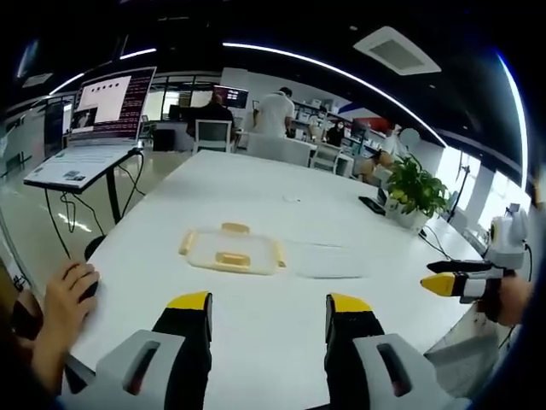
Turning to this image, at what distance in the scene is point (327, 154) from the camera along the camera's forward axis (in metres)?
3.10

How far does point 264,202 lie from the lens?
1.902 feet

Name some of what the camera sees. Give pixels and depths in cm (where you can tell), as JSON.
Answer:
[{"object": "clear plastic container", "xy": [232, 250]}, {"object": "dark phone", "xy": [373, 205], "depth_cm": 79.4}, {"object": "white table", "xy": [256, 342], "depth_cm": 19.7}, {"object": "potted plant", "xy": [414, 192], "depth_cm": 62.0}, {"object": "stand", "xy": [114, 195]}]

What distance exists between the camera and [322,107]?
5117mm

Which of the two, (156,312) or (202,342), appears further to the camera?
(156,312)

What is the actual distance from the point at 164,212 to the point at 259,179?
17.41 inches

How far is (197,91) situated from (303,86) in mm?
3373

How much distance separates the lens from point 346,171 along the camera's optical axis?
9.883 ft

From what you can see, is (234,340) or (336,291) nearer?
(234,340)

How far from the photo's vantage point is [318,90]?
189.21 inches

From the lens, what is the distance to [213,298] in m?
0.25

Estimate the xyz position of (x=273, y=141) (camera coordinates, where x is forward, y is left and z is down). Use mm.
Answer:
(1165, -22, -481)

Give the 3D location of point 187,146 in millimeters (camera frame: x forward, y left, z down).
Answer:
(3915, 2043, -1616)

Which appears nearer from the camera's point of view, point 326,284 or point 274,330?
point 274,330

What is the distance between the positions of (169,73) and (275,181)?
612.0 cm

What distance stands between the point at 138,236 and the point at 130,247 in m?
0.04

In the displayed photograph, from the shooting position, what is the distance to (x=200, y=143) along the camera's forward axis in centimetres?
212.9

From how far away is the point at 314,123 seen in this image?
472.2cm
